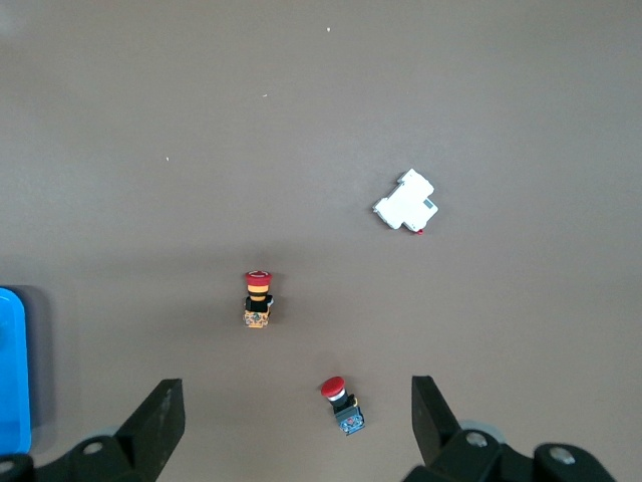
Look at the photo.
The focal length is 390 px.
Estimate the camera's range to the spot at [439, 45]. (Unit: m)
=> Somewhere near 0.544 metres.
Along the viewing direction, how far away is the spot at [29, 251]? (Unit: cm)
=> It's about 56.9 centimetres away.
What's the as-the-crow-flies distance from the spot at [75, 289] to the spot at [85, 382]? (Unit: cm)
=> Close to 14.4 centimetres.
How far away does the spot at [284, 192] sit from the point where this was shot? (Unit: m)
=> Looks like 0.564 metres.
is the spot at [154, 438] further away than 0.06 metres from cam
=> Yes
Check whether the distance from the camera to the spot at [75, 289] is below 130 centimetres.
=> Yes
